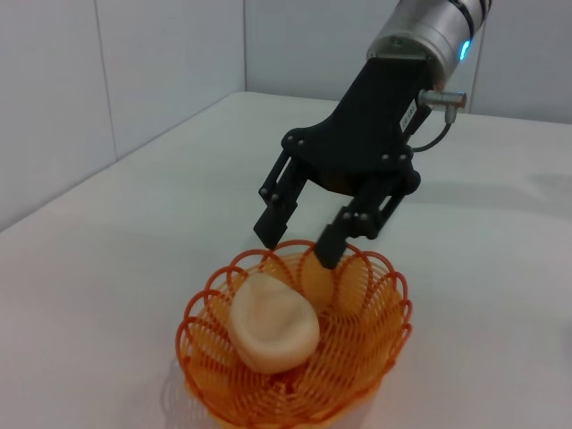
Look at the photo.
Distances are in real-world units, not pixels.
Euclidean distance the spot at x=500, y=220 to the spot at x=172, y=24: 46.2 cm
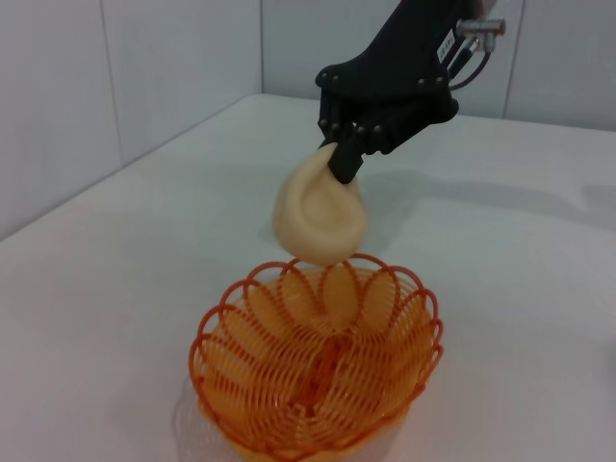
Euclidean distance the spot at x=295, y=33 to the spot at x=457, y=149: 31.5 cm
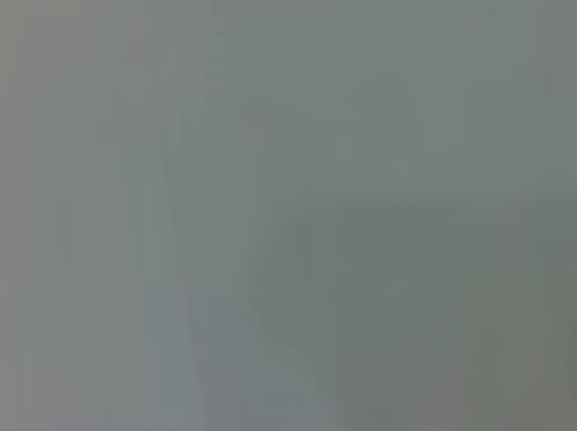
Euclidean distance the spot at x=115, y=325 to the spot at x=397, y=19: 10.5 cm
